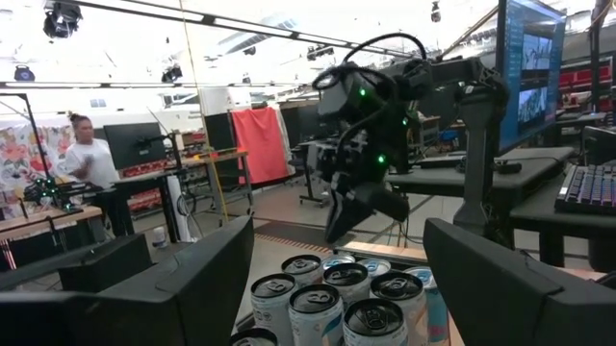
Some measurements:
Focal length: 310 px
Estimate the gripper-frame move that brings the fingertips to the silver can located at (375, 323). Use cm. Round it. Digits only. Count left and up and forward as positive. -5, -16, 12
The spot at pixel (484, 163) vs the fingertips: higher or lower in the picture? higher
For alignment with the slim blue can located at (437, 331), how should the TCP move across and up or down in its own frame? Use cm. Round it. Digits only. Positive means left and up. -13, -23
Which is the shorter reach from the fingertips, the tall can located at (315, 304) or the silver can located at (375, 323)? silver can
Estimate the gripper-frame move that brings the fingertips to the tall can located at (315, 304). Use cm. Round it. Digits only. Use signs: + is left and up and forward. 1, -18, 16
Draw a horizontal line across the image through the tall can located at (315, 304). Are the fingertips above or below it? above
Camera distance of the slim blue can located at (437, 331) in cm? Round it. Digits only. 36
